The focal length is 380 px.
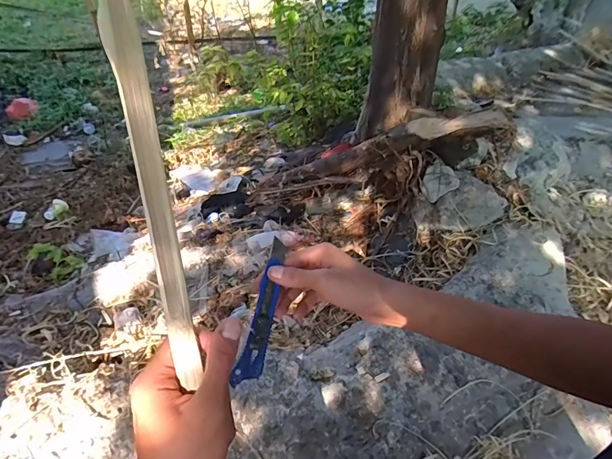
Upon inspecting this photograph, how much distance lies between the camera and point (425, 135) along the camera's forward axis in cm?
102.2

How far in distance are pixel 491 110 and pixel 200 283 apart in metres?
0.940

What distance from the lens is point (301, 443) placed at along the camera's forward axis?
69.2 centimetres

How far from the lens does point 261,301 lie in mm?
430

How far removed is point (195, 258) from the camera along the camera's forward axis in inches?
50.23

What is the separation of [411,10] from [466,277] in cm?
82.0

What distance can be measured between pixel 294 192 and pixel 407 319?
3.767 ft

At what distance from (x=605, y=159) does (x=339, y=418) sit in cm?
146.1

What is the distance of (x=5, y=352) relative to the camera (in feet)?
3.439

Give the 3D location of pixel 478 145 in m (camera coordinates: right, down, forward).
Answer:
(0.574, -0.281, 1.256)

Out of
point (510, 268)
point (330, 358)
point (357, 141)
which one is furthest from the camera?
point (357, 141)

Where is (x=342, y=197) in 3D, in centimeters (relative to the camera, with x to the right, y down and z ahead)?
(13.9, -12.2, 144.8)

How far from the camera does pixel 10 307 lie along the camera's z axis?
1.228 m

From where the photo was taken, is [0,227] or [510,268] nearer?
[510,268]

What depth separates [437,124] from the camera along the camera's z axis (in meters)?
1.043

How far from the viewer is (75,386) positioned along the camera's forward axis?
31.82 inches

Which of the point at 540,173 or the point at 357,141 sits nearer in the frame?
the point at 540,173

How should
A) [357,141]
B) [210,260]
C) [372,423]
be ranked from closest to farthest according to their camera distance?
1. [372,423]
2. [210,260]
3. [357,141]

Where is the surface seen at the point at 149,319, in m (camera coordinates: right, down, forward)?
(-0.448, 0.259, 1.112)

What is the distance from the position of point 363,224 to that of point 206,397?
1.064 metres

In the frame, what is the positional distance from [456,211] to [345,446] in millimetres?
750

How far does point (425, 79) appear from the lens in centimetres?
131.7

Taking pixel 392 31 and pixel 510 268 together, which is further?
pixel 392 31
